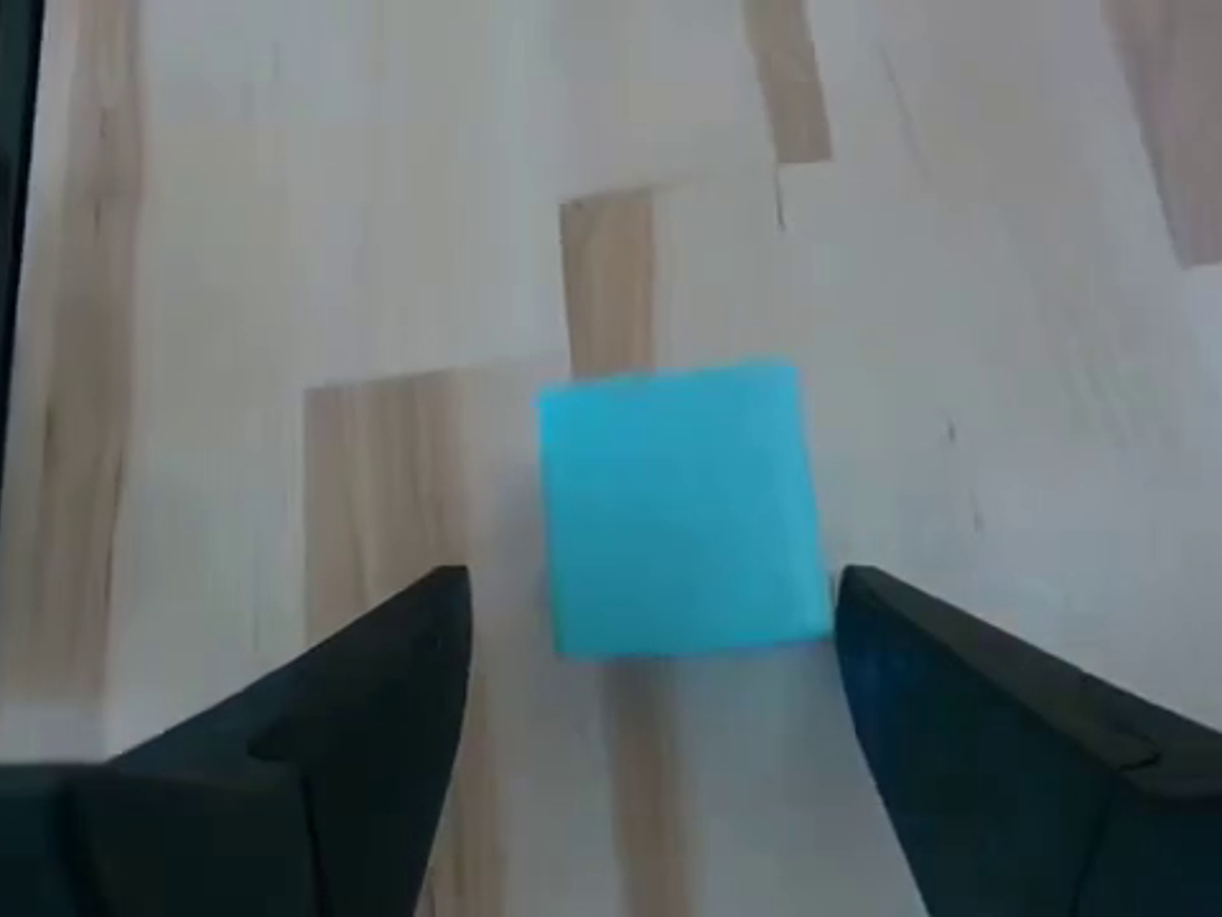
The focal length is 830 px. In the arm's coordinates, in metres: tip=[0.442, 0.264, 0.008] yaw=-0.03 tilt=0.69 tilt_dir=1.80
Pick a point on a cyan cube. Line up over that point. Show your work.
Cyan cube: pixel (686, 559)
Spot straight below the gripper: (663, 604)
Offset right in the image: about 0.005 m
Offset up in the image: about 0.002 m
Image right, in the arm's axes = (cos(yaw), sin(yaw)) = (cos(-0.03), sin(-0.03)) = (1.000, -0.030)
Image up, in the arm's axes = (-sin(yaw), cos(yaw)) = (0.030, 1.000)
Move = offset right * image right + offset up * image up = 0.005 * (1.000, -0.030) + 0.002 * (0.030, 1.000) = (0.005, 0.002) m
New position = tip + move = (0.442, 0.264) + (0.005, 0.002) = (0.447, 0.266) m
Distance to move = sqrt(0.005^2 + 0.002^2) = 0.005 m
Already lined up (within 0.02 m)? 0.005 < 0.02, so yes
